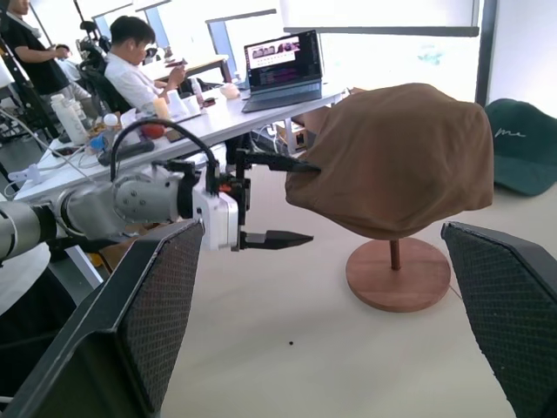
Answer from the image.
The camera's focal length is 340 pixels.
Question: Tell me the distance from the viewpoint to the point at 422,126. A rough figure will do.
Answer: approximately 12 in

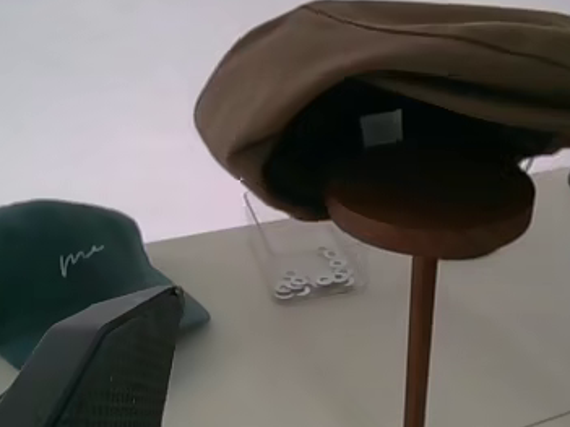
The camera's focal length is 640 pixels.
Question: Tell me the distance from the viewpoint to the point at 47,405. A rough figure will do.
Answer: approximately 3 in

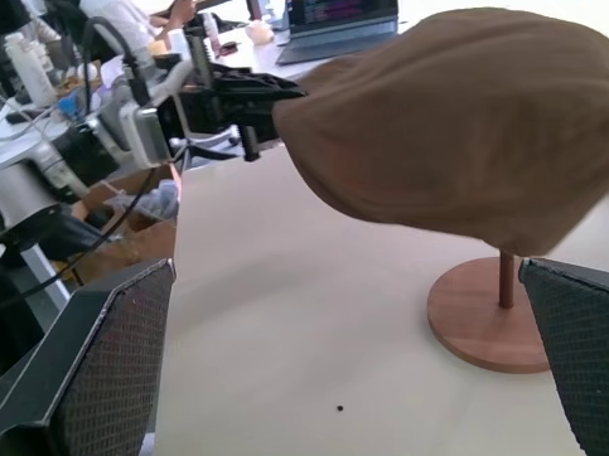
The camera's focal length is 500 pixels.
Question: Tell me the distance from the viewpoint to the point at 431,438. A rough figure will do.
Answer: approximately 14 in

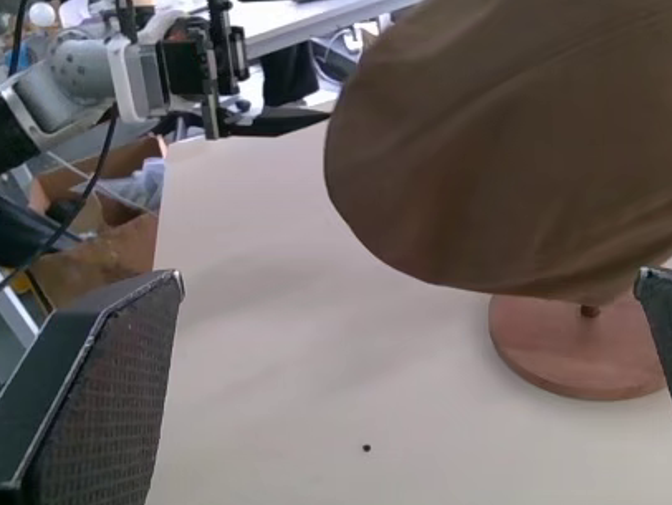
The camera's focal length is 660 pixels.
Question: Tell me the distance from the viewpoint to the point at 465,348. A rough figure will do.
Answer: approximately 18 in

